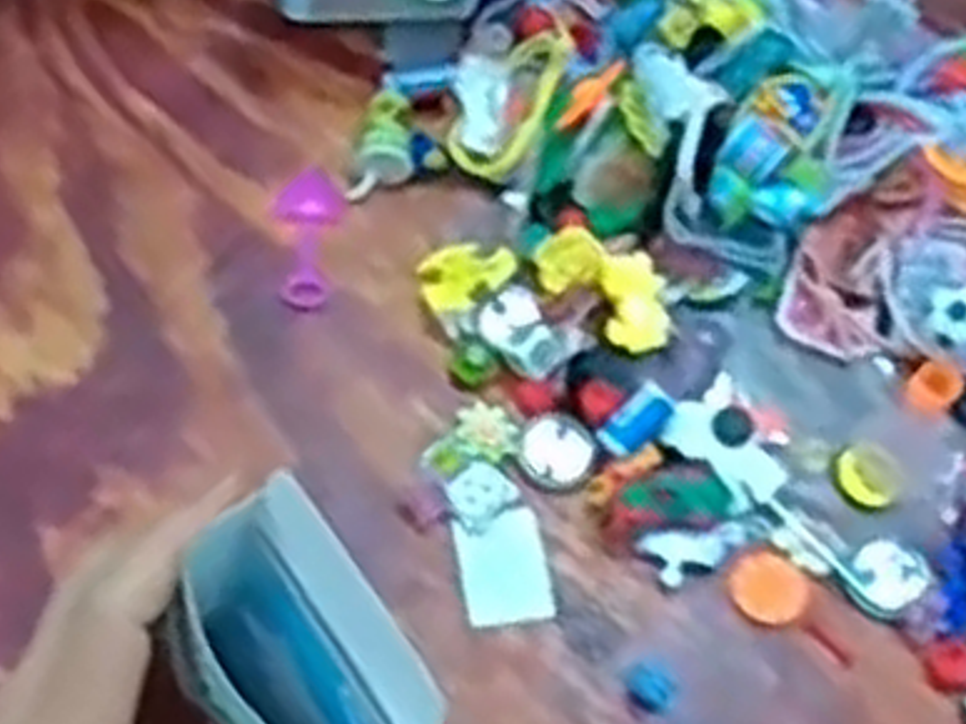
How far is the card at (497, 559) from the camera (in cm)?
48.4
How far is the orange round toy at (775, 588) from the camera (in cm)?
48.0
